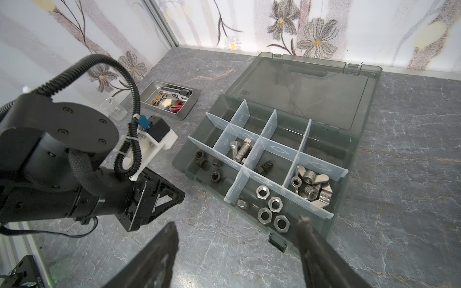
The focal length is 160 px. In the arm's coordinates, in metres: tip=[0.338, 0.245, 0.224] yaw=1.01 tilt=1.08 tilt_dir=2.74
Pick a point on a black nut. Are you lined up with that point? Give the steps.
Black nut: pixel (215, 175)
Where the gripper would land, going straight down: (272, 249)
Gap right in the picture ≈ -0.104 m
Gap up in the picture ≈ 0.124 m
Picture right, in the arm's axes = (cos(yaw), sin(yaw)) = (cos(1.01), sin(1.01)) = (0.532, 0.847)
Picture up, in the arm's axes = (-sin(yaw), cos(yaw)) = (-0.847, 0.532)
Move = gap right × picture right + gap up × picture up = -0.104 × (0.532, 0.847) + 0.124 × (-0.847, 0.532) = (-0.160, -0.022) m
Target = tip + move = (0.338, 0.245) + (-0.160, -0.022) = (0.178, 0.223) m
Length of the move = √((-0.160)² + (-0.022)²) = 0.162 m
Lined up (within 0.02 m)? 0.162 ≥ 0.02, so no
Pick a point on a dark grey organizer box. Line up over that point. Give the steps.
Dark grey organizer box: pixel (290, 81)
Where the gripper would land, going straight down: (272, 249)
Gap right in the picture ≈ 0.087 m
Gap up in the picture ≈ 0.341 m
Picture right, in the arm's axes = (cos(yaw), sin(yaw)) = (cos(1.01), sin(1.01)) = (0.532, 0.847)
Picture up, in the arm's axes = (-sin(yaw), cos(yaw)) = (-0.847, 0.532)
Move = gap right × picture right + gap up × picture up = 0.087 × (0.532, 0.847) + 0.341 × (-0.847, 0.532) = (-0.243, 0.255) m
Target = tip + move = (0.338, 0.245) + (-0.243, 0.255) = (0.095, 0.500) m
Length of the move = √((-0.243)² + 0.255²) = 0.352 m
Lined up before moving (within 0.02 m)? 0.352 ≥ 0.02, so no
